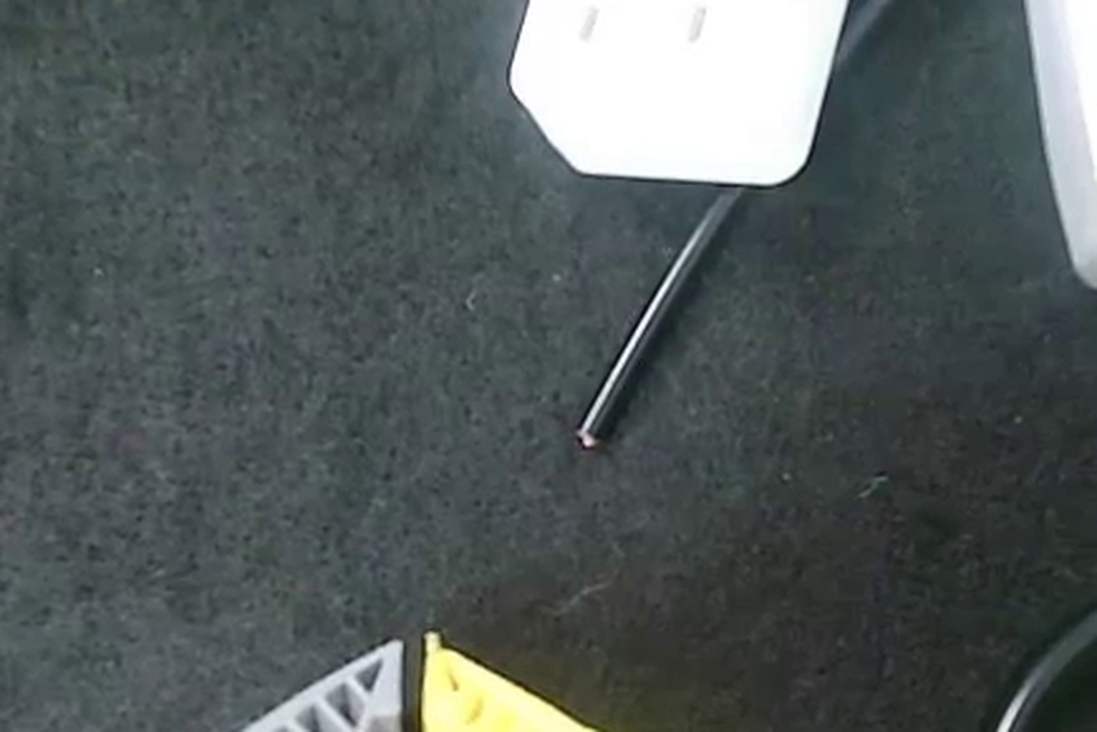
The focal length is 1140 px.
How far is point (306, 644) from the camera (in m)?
0.136
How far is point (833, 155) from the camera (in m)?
0.137
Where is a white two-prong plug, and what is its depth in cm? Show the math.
Location: (674, 49)
Edges: (518, 44), (835, 44)
Size in the image = 835 - 518 = 317 px
True size ≈ 3.4 cm
Distance from the camera = focal length * true size / size in the image = 1140 * 3.4 / 317 = 12.2 cm
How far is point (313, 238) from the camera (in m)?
0.139
